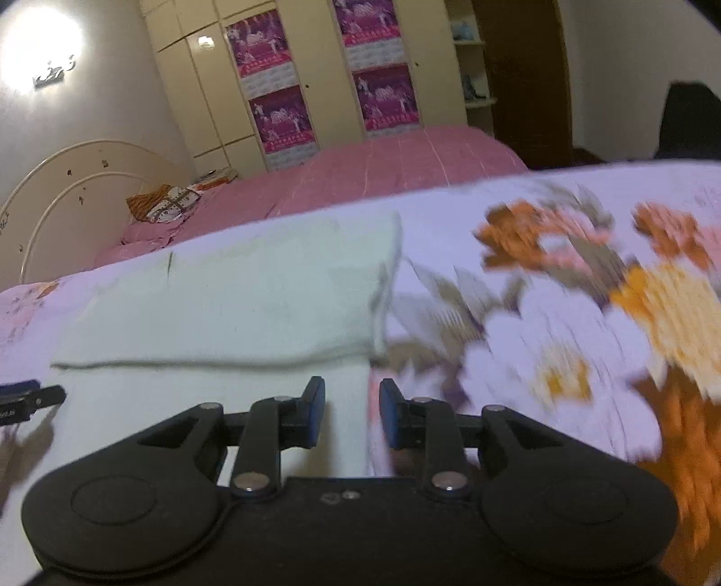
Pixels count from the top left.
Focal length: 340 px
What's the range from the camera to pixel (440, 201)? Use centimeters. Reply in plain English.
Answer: The camera is separated from pixel (440, 201) by 31.7 centimeters.
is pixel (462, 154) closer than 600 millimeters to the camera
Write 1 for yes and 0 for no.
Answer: 0
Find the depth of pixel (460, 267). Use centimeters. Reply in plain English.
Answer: The estimated depth of pixel (460, 267) from the camera is 23.4 centimeters.
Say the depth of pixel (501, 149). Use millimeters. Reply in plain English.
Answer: The z-distance from the camera to pixel (501, 149) is 1179 millimeters.
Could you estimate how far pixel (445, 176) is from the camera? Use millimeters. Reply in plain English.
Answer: Pixel (445, 176) lies at roughly 1023 millimeters from the camera.
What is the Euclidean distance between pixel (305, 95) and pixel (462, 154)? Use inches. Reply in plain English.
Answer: Measured in 3D, the distance from pixel (305, 95) to pixel (462, 154) is 50.4 inches.
